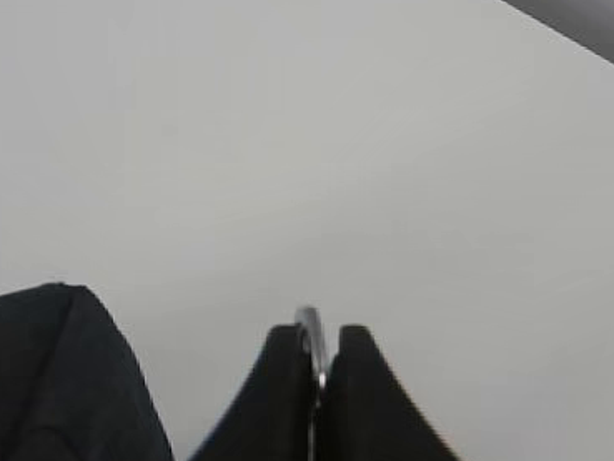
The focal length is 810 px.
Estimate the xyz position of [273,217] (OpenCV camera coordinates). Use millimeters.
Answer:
(-16, -7, 404)

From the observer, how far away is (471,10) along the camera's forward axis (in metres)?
0.480

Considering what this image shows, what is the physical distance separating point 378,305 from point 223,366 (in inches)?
2.91

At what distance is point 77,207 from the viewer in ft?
1.379

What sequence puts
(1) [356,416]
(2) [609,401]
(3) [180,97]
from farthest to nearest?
(3) [180,97] → (2) [609,401] → (1) [356,416]

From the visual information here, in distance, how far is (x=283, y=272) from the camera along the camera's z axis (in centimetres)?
38.4

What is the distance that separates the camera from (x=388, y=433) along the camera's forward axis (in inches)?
3.49

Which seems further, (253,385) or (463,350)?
(463,350)

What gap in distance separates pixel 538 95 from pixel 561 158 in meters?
0.045

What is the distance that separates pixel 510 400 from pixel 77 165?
252 millimetres

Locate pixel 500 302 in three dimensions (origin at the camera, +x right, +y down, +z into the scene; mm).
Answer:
(86, 32, 363)

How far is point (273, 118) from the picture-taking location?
1.454 feet

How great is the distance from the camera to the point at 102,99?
0.466 m

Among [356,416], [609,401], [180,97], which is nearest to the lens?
[356,416]

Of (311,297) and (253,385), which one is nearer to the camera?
(253,385)

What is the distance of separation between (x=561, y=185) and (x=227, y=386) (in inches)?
7.37

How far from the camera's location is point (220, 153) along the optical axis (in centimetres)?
43.2

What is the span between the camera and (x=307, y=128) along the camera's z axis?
437 mm

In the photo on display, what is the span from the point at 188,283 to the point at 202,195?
0.173 ft

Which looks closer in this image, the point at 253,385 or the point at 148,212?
the point at 253,385

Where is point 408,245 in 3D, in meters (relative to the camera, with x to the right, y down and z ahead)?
(0.048, 0.007, 0.386)

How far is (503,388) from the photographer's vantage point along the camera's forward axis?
339 millimetres

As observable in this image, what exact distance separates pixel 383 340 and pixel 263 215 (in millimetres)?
91
